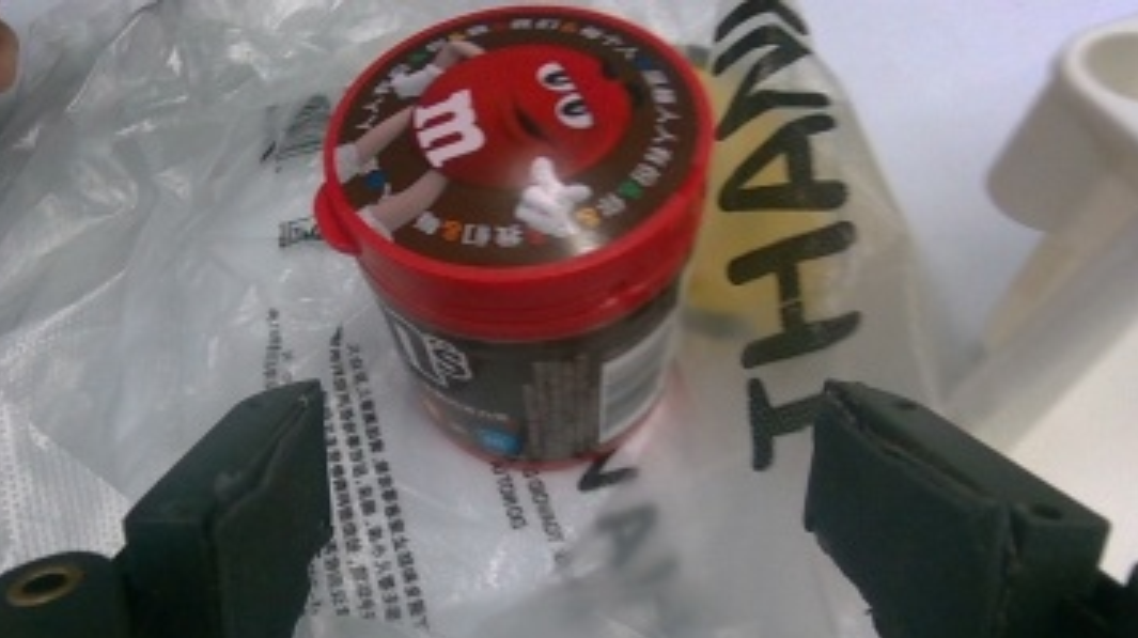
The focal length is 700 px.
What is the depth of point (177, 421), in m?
0.168
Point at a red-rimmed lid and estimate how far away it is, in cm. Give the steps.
Pixel: (520, 136)
Edge pixels: (327, 140), (701, 202)
Size in pixels = √((701 - 327)² + (202 - 140)²) = 379 px
Real size ≈ 6.2 cm
Distance from the camera = focal length · real size / size in pixels = 700 · 6.2 / 379 = 11.5 cm
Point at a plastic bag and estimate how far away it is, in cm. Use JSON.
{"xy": [591, 617], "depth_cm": 13.4}
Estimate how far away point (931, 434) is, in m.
0.077
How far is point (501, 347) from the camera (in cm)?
11.4
